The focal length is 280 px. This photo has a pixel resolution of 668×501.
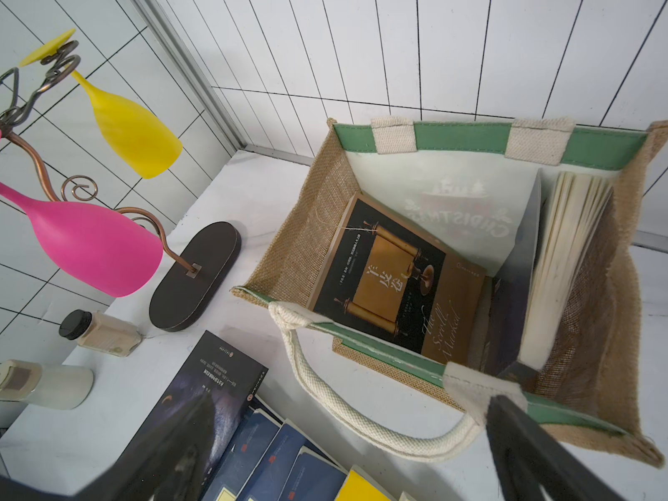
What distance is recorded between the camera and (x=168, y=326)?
50.7 cm

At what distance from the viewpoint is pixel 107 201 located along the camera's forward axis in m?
0.599

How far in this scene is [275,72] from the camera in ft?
1.709

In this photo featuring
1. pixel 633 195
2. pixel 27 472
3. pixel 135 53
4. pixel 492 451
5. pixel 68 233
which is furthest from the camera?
pixel 135 53

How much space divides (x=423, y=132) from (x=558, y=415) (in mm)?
207

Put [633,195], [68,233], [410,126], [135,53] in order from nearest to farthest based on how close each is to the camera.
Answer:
[633,195] → [410,126] → [68,233] → [135,53]

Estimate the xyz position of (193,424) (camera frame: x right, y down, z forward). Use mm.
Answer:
(-40, 46, 82)

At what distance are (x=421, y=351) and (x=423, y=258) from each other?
104 millimetres

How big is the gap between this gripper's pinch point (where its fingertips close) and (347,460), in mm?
312

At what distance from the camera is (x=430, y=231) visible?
0.355m

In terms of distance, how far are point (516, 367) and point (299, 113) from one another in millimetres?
550

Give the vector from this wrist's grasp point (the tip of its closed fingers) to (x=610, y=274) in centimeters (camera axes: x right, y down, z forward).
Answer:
(16.2, -3.7, 6.5)

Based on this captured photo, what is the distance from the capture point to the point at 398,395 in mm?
359

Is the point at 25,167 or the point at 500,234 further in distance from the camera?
the point at 25,167

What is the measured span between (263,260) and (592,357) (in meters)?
0.238

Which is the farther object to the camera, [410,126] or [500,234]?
[500,234]

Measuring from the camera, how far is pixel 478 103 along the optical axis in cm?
36.0

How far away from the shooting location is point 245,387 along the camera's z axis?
376mm

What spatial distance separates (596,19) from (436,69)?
0.157 m

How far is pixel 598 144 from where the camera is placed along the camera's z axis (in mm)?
182

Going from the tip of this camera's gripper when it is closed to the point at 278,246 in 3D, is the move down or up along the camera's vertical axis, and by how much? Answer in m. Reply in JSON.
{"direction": "up", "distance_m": 0.054}

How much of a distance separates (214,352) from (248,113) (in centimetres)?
50.6

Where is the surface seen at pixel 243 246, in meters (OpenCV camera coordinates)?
(-0.180, -0.007, 0.573)

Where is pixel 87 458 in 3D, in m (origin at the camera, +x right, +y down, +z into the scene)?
(-0.381, 0.301, 0.456)

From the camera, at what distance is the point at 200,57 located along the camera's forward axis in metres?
0.606

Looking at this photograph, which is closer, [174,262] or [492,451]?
[492,451]

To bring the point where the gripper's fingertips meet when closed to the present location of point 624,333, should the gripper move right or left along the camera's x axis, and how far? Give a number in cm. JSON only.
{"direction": "right", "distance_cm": 15.0}
